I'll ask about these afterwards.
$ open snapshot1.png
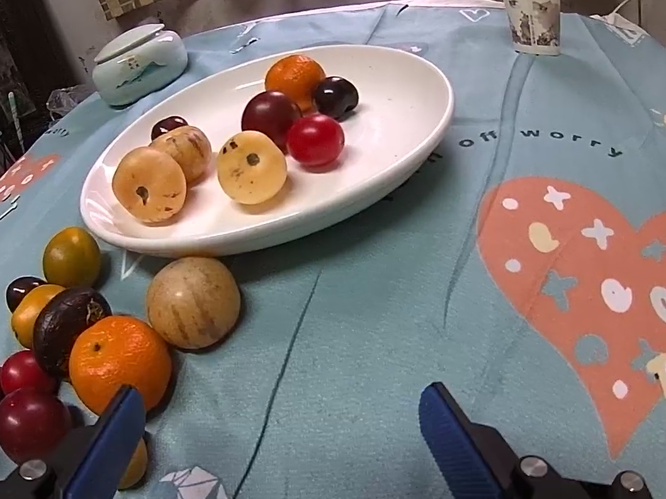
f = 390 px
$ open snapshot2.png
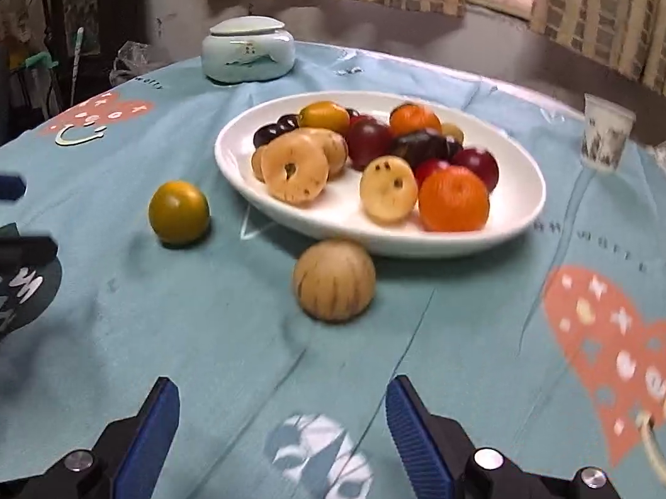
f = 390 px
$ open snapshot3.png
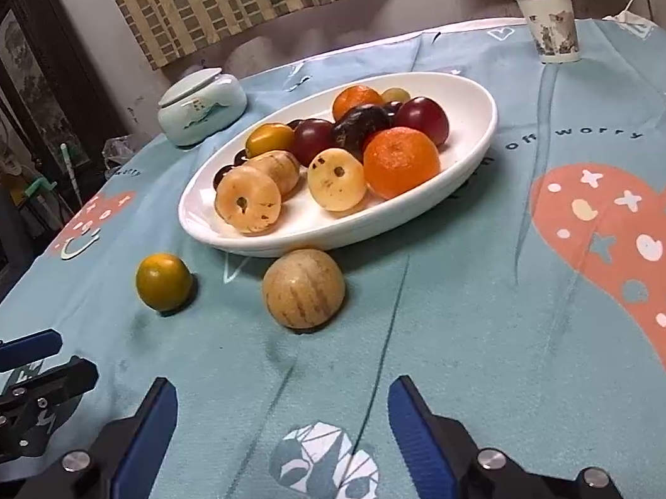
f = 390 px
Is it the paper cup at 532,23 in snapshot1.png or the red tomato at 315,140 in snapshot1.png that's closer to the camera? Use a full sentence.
Looking at the paper cup at 532,23 in snapshot1.png and the red tomato at 315,140 in snapshot1.png, the camera sits closer to the red tomato.

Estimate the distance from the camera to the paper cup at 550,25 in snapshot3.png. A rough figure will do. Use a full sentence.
Along the camera's viewing axis, the paper cup at 550,25 in snapshot3.png is 269 mm out.

